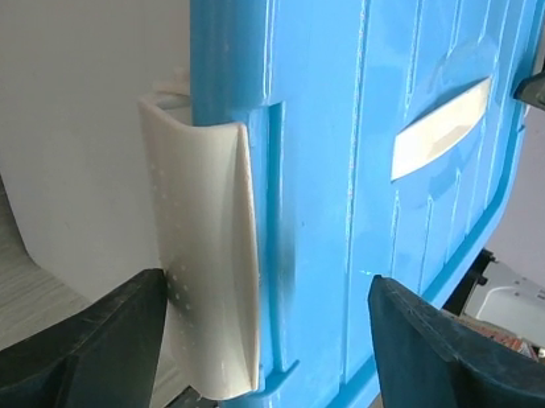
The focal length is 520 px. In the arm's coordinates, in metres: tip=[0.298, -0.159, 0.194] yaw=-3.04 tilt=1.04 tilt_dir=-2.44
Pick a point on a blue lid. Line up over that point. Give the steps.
Blue lid: at (343, 19)
Spot straight below the gripper: (266, 281)
Gap right in the picture: about 0.023 m
Gap up in the picture: about 0.071 m
Picture right, in the arm's axes = (cos(yaw), sin(yaw)) = (cos(-3.04), sin(-3.04)) = (-0.995, -0.101)
Picture up, in the arm's axes = (-sin(yaw), cos(yaw)) = (0.101, -0.995)
Move = gap right * picture right + gap up * picture up = 0.023 * (-0.995, -0.101) + 0.071 * (0.101, -0.995) = (-0.016, -0.073) m
Target = tip + move = (0.298, -0.159) + (-0.016, -0.073) = (0.282, -0.232) m
Distance to move = sqrt((-0.016)^2 + (-0.073)^2) = 0.075 m
Lined up before moving (within 0.02 m)? 0.075 >= 0.02, so no
